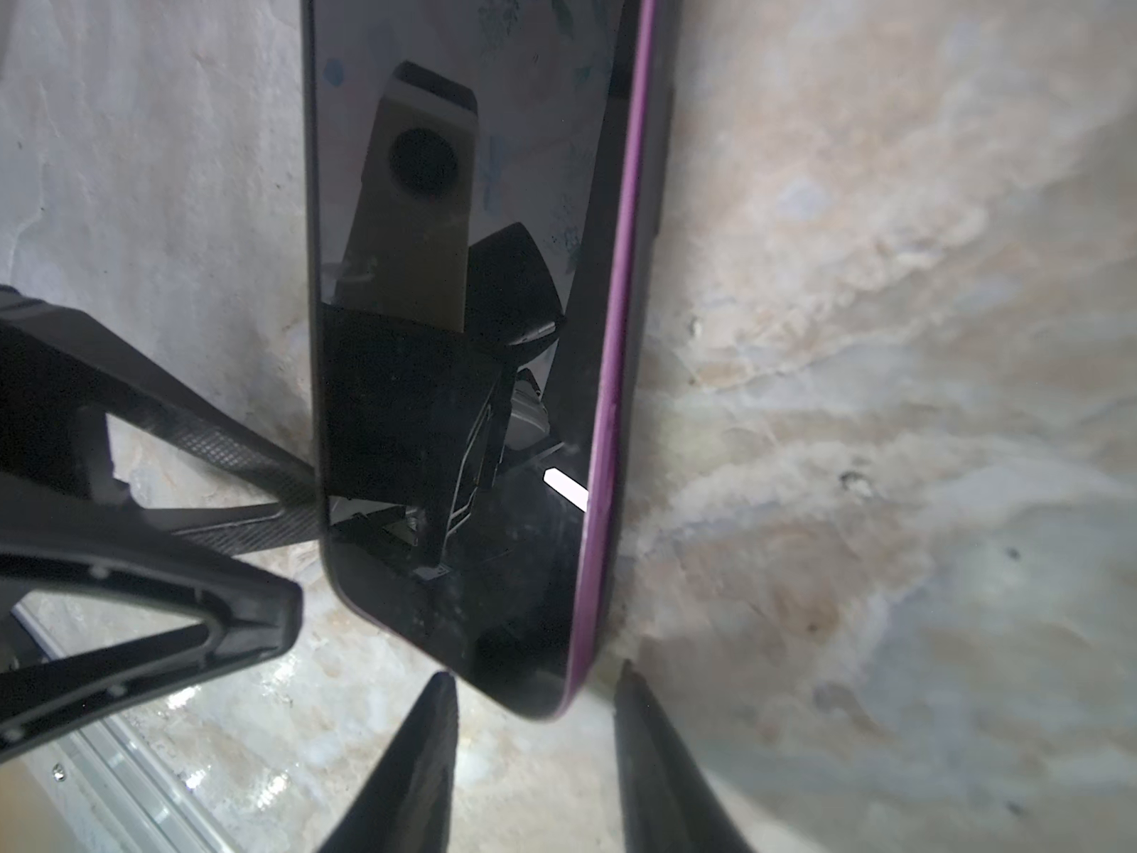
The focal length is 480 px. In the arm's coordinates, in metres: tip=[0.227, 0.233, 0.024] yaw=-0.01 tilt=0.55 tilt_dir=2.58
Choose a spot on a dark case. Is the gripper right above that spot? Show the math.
Dark case: at (661, 111)
Spot straight below the gripper: (536, 692)
Gap right in the picture ~ 0.019 m
Gap up in the picture ~ 0.098 m
Picture right, in the arm's axes = (cos(yaw), sin(yaw)) = (cos(-0.01), sin(-0.01)) = (1.000, -0.010)
Picture up, in the arm's axes = (-sin(yaw), cos(yaw)) = (0.010, 1.000)
Move = gap right * picture right + gap up * picture up = 0.019 * (1.000, -0.010) + 0.098 * (0.010, 1.000) = (0.020, 0.098) m
New position = tip + move = (0.227, 0.233) + (0.020, 0.098) = (0.247, 0.331) m
Distance to move = sqrt(0.020**2 + 0.098**2) = 0.100 m
Lined up (within 0.02 m)? 0.100 >= 0.02, so no
